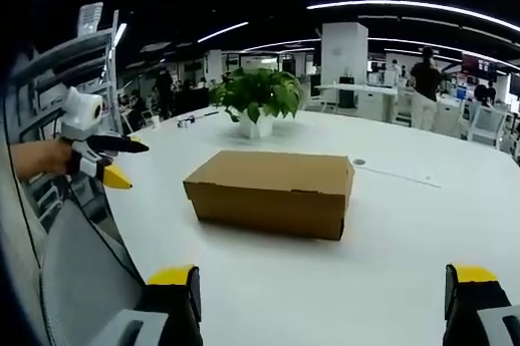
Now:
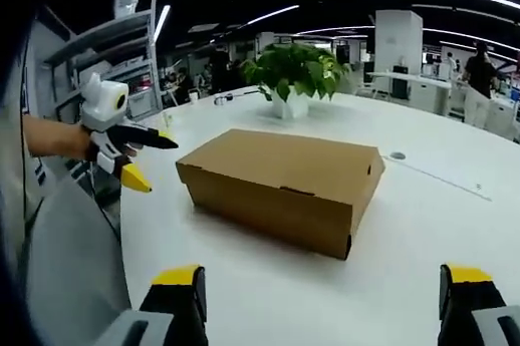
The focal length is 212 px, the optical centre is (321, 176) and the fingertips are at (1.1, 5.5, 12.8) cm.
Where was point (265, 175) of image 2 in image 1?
[266, 183]
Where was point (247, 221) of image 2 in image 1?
[254, 224]
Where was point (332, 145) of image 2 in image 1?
[308, 158]
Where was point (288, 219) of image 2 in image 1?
[294, 215]
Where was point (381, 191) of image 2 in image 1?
[355, 188]
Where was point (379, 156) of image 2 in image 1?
[350, 163]
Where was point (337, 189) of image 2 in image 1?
[328, 187]
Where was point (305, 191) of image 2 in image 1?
[310, 190]
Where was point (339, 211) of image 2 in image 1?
[335, 201]
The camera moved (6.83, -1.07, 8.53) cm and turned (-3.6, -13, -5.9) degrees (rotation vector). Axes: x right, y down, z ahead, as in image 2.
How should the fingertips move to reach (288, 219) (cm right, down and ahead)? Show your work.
Same point in image 1: (294, 215)
Lens distortion: small
With the camera's turn undone = (294, 215) rotated by (3.6, 13, 5.9) degrees = (339, 201)
Parallax in x = 339 − 288 = 51 px
Pixels from centre = 339 − 321 = 18 px
Depth = (focal length × move right − pixels from centre × move ahead) / parallax = (212 × 6.83 − 18 × 8.53) / 51 = (1447.96 − 153.54) / 51 = 1294.42 / 51 = 25.4 cm
Right of the camera = (x − centre x) × depth / focal length = (288 − 321) × 25.4 / 212 = -4.0 cm
Down from the camera = (y − centre y) × depth / focal length = (219 − 176) × 25.4 / 212 = 5.2 cm
Offset = (right, down, depth) − fingertips = (-4.0, 5.2, 25.4) − (1.1, 5.5, 12.8) = (-5.1, -0.3, 12.6) cm
Between the fingers? no
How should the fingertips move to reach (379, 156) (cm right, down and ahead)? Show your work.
Same point in image 1: (350, 163)
Lens distortion: too large to triangulate
Estimated depth ≈ 30.8 cm
Right of the camera ≈ 8.7 cm
Down from the camera ≈ -2.9 cm
Offset = (right, down, depth) − fingertips = (8.7, -2.9, 30.8) − (1.1, 5.5, 12.8) = (7.6, -8.4, 18.0) cm
Between the fingers? no
